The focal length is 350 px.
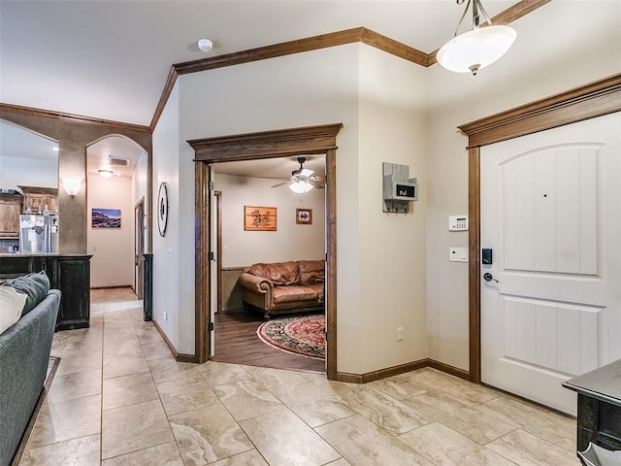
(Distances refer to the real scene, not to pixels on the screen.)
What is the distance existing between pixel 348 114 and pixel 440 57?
1.07m

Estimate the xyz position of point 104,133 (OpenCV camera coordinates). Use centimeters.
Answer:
(-309, -149, 519)

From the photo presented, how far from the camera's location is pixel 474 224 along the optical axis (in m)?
2.95

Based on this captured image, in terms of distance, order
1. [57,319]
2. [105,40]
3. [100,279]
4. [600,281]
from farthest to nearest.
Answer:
[100,279], [57,319], [105,40], [600,281]

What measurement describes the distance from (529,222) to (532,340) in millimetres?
882

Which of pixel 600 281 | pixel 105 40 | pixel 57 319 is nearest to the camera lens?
pixel 600 281

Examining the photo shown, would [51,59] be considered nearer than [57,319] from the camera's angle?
Yes

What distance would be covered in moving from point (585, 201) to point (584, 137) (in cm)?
43

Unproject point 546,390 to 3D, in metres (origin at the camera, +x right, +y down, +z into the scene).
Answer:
(1.70, 1.14, 2.50)

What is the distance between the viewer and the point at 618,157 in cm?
215

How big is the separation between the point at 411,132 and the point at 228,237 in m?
4.07

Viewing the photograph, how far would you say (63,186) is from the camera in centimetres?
493

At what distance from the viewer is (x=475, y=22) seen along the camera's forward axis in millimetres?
1903

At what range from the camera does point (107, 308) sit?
6.24 meters

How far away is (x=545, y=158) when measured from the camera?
8.22 feet

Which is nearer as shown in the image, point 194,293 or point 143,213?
point 194,293

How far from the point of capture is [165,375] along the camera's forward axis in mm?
3162

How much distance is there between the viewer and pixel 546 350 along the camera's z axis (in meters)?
2.51

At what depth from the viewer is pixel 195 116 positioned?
3508mm

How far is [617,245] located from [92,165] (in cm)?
893

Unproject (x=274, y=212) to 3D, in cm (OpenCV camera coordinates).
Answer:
(-72, -41, 684)

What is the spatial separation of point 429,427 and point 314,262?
14.8 ft

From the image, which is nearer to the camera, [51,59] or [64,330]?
[51,59]
